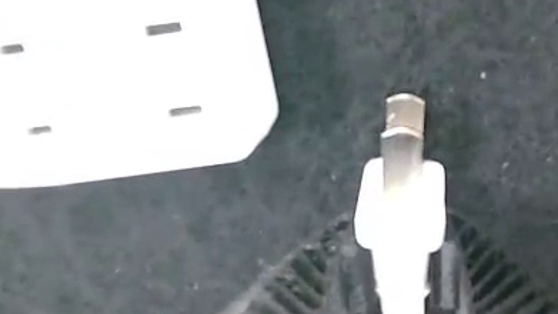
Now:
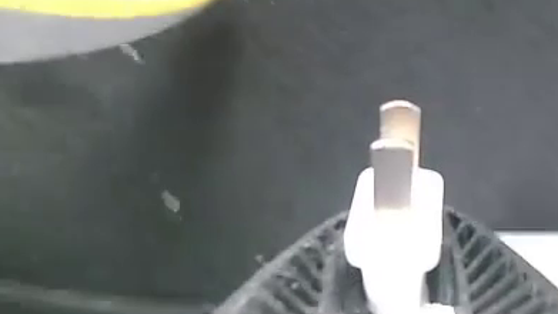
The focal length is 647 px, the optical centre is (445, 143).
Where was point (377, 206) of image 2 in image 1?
moved
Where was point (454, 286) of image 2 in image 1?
moved
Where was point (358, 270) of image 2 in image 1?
moved
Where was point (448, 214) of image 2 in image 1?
moved
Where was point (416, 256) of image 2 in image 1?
moved
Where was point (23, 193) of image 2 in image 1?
out of view
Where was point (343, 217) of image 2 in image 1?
moved
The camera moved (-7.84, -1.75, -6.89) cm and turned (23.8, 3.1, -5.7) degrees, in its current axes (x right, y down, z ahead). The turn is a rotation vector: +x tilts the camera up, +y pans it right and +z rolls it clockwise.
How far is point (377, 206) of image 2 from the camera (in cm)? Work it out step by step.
Match in image 1: it moved, so can't triangulate
Depth by eye ≈ 11.2 cm
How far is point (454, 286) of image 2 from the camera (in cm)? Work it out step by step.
Match in image 1: it moved, so can't triangulate
Depth by eye ≈ 11.0 cm
